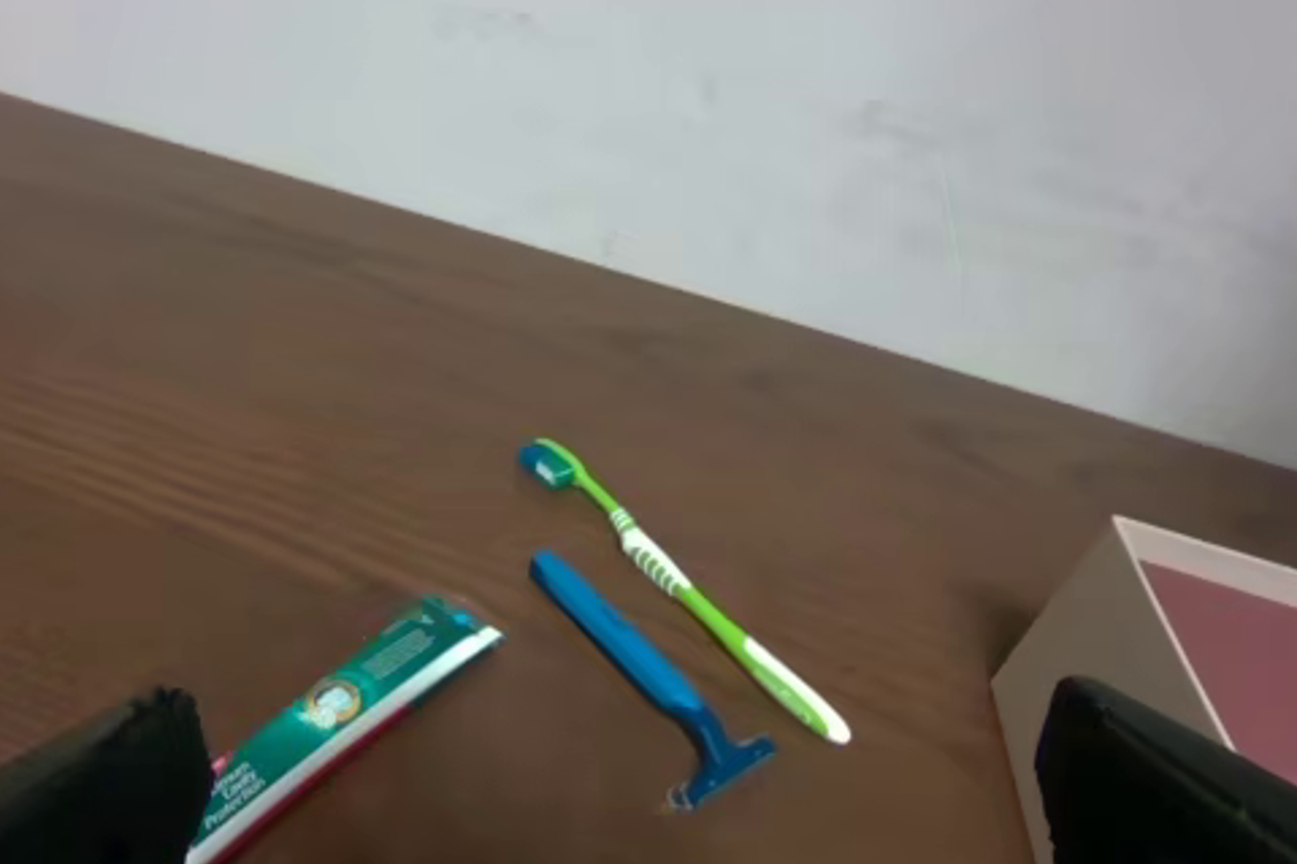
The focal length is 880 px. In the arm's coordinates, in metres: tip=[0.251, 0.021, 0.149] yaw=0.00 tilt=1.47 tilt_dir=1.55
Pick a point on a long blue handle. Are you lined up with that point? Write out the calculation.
Long blue handle: at (659, 681)
Going straight down, the gripper lands: below the image
Gap right in the image ~ 0.059 m
Gap up in the image ~ 0.143 m
Image right, in the arm's axes = (cos(yaw), sin(yaw)) = (cos(0.00), sin(0.00)) = (1.000, 0.000)
Image up, in the arm's axes = (-sin(yaw), cos(yaw)) = (0.000, 1.000)
Move = gap right * image right + gap up * image up = 0.059 * (1.000, 0.000) + 0.143 * (0.000, 1.000) = (0.059, 0.143) m
New position = tip + move = (0.251, 0.021) + (0.059, 0.143) = (0.310, 0.164) m
Length of the move = sqrt(0.059**2 + 0.143**2) = 0.155 m
Lined up (within 0.02 m)? 0.155 >= 0.02, so no
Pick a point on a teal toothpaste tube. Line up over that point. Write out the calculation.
Teal toothpaste tube: at (437, 640)
Going straight down, the gripper lands: below the image
Gap right in the image ~ -0.017 m
Gap up in the image ~ 0.147 m
Image right, in the arm's axes = (cos(yaw), sin(yaw)) = (cos(0.00), sin(0.00)) = (1.000, 0.000)
Image up, in the arm's axes = (-sin(yaw), cos(yaw)) = (0.000, 1.000)
Move = gap right * image right + gap up * image up = -0.017 * (1.000, 0.000) + 0.147 * (0.000, 1.000) = (-0.017, 0.147) m
New position = tip + move = (0.251, 0.021) + (-0.017, 0.147) = (0.234, 0.168) m
Length of the move = sqrt((-0.017)**2 + 0.147**2) = 0.148 m
Lined up to begin with (within 0.02 m)? 0.148 >= 0.02, so no
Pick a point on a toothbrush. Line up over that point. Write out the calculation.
Toothbrush: at (551, 464)
Going straight down, the gripper lands: below the image
Gap right in the image ~ 0.016 m
Gap up in the image ~ 0.262 m
Image right, in the arm's axes = (cos(yaw), sin(yaw)) = (cos(0.00), sin(0.00)) = (1.000, 0.000)
Image up, in the arm's axes = (-sin(yaw), cos(yaw)) = (0.000, 1.000)
Move = gap right * image right + gap up * image up = 0.016 * (1.000, 0.000) + 0.262 * (0.000, 1.000) = (0.016, 0.262) m
New position = tip + move = (0.251, 0.021) + (0.016, 0.262) = (0.267, 0.283) m
Length of the move = sqrt(0.016**2 + 0.262**2) = 0.262 m
Lined up to begin with (within 0.02 m)? 0.262 >= 0.02, so no
